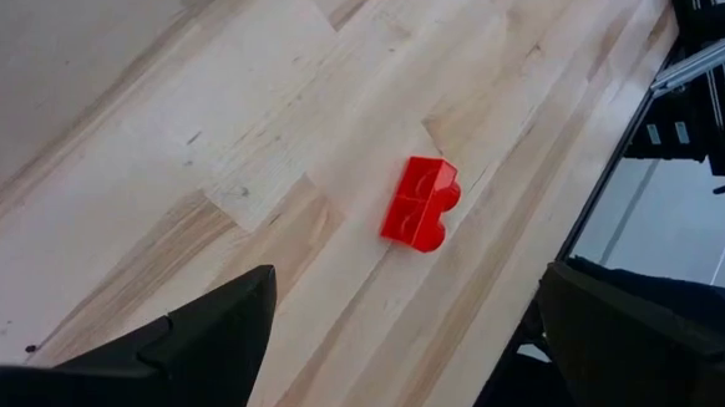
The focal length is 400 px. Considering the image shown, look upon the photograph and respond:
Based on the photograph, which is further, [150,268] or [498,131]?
[498,131]

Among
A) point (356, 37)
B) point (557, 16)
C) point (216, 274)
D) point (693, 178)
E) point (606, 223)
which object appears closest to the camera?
point (216, 274)

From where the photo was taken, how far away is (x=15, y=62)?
17.2cm

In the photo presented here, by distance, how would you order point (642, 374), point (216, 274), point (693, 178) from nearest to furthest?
1. point (642, 374)
2. point (216, 274)
3. point (693, 178)

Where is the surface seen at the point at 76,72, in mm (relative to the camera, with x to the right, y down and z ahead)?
(-129, -59, 184)

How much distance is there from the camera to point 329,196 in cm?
26.2

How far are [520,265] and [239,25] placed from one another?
0.317m

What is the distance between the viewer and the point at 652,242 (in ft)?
8.255

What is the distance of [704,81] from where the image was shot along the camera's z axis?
1.834 feet

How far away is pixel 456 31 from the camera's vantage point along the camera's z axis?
309 millimetres

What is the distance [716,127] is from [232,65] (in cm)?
71.6

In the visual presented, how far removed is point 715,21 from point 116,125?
0.670 metres

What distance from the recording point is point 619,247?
7.496ft

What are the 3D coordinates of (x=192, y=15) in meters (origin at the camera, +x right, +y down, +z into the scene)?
(-0.087, -0.096, 0.207)

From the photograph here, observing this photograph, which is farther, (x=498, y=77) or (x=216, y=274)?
(x=498, y=77)

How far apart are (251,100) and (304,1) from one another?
0.224 feet

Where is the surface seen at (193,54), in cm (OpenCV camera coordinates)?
(-8.7, -7.7, 20.9)

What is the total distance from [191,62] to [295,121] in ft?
0.210

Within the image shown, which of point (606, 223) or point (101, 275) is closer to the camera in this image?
point (101, 275)

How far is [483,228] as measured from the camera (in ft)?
1.149

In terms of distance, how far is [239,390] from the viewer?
0.085m

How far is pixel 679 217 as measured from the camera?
8.934 feet

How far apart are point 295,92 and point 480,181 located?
0.178 meters
